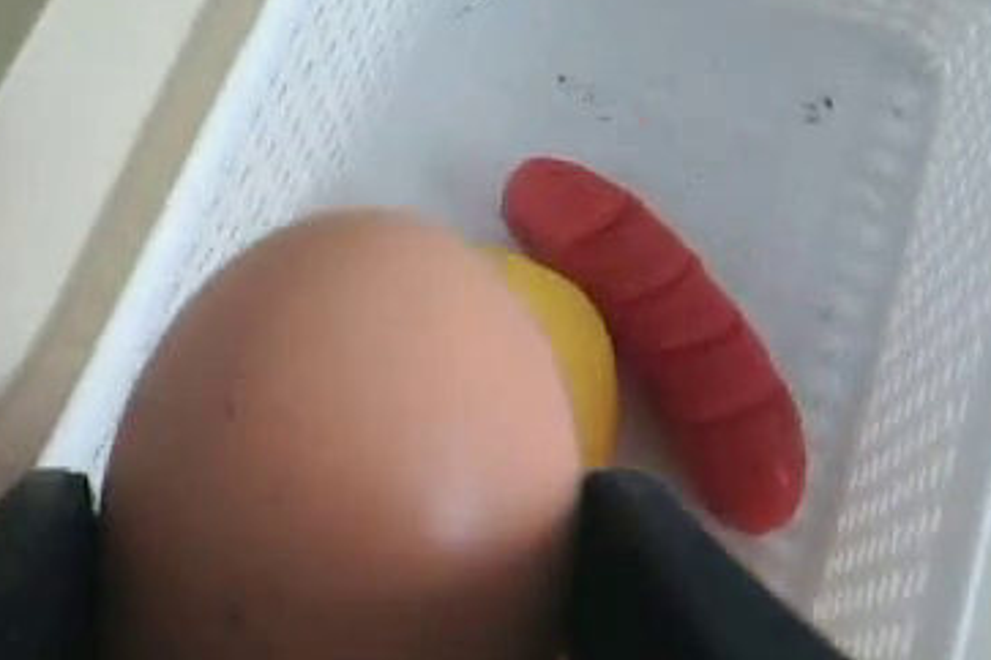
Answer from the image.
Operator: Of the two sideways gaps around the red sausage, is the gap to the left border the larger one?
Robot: Yes
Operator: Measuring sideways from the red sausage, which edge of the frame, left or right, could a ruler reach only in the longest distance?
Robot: Left
